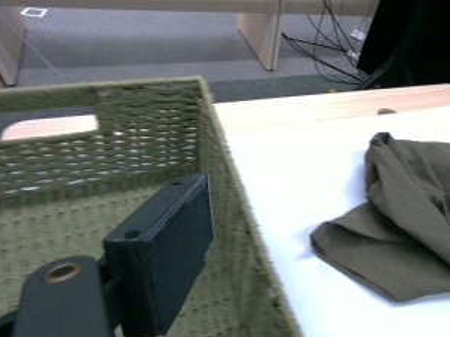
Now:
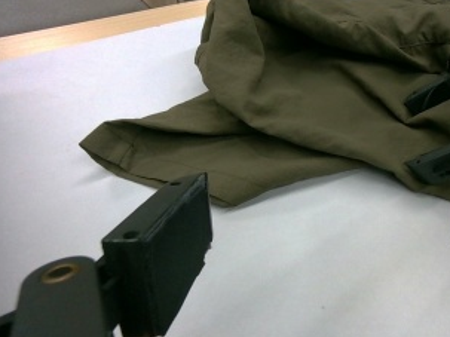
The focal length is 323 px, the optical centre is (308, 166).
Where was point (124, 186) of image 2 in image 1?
[323, 267]
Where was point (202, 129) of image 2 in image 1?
[378, 236]
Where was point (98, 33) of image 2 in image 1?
[274, 115]
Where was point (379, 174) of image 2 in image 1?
out of view
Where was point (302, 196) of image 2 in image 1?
[442, 304]
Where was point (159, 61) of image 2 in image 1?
[329, 158]
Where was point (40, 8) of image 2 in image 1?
[154, 23]
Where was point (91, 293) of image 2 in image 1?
on the gripper
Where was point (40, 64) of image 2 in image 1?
[250, 145]
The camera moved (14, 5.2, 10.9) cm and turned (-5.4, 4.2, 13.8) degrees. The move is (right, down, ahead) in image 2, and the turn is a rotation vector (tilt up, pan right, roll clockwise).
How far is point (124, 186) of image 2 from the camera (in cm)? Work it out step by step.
In image 1: (323, 267)
Lens distortion: small
Corrected for the turn = (323, 267) rotated by (5.4, -4.2, -13.8) degrees = (319, 231)
Shift in x = 319 − 124 = 195 px
Pixels from centre = 319 − 308 = 11 px
Depth = (focal length × move right − pixels from centre × move ahead) / shift = (323 × 14 − 11 × 10.9) / 195 = (4522 − 119.9) / 195 = 4402.1 / 195 = 22.6 cm
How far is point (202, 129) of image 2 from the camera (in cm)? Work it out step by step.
In image 1: (378, 236)
Lens distortion: small
Corrected for the turn = (378, 236) rotated by (5.4, -4.2, -13.8) degrees = (364, 189)
Shift in x = 364 − 202 = 162 px
Pixels from centre = 364 − 308 = 56 px
Depth = (focal length × move right − pixels from centre × move ahead) / shift = (323 × 14 − 56 × 10.9) / 162 = (4522 − 610.4) / 162 = 3911.6 / 162 = 24.1 cm
